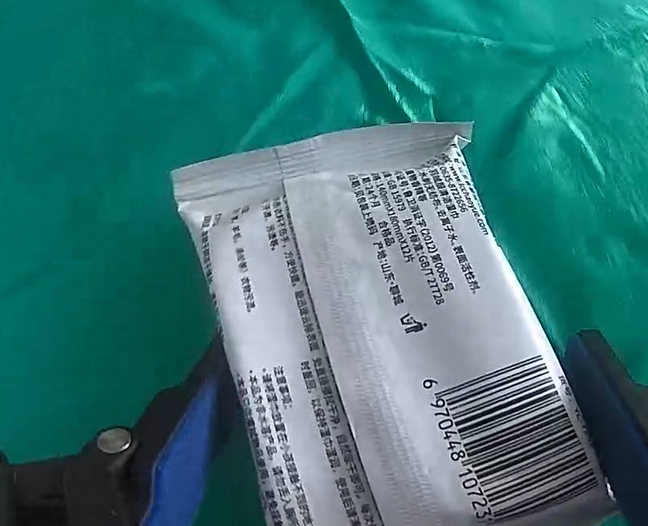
How far is the surface at (360, 24) from where the picture was taken in centimetres? Leave out the unit.
18.3

From this vantage point, how far off is the surface at (135, 468) in centimetres? Leave out the unit.
7.2

how far is it the surface at (360, 24) to the surface at (404, 256)
In centimetres, please. Leave out the unit.
12.4

The surface at (389, 254) — depth in centimetres? Leave out the unit.
10.3

What's the distance between the surface at (389, 254) and the surface at (613, 336) in centimetres? Leave out the unit.
6.8

Need depth of the surface at (307, 218) from the camera. In centimetres, please. Leave out the unit.
11.2

